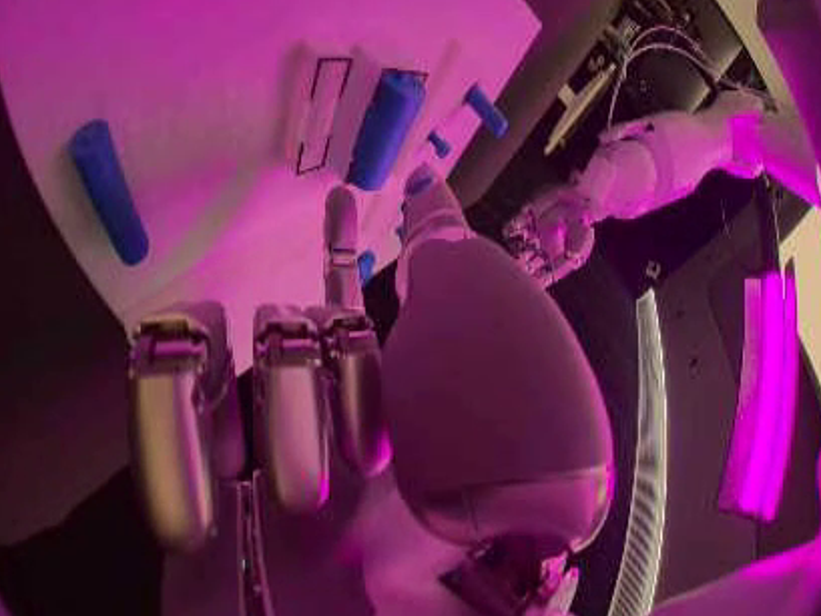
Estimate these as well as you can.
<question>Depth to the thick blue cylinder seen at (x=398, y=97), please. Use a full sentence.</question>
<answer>Relative to the camera, the thick blue cylinder seen at (x=398, y=97) sits at a depth of 12.5 cm.</answer>
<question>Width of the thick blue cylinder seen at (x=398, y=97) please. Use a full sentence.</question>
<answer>The thick blue cylinder seen at (x=398, y=97) is approximately 2.4 cm in width.</answer>
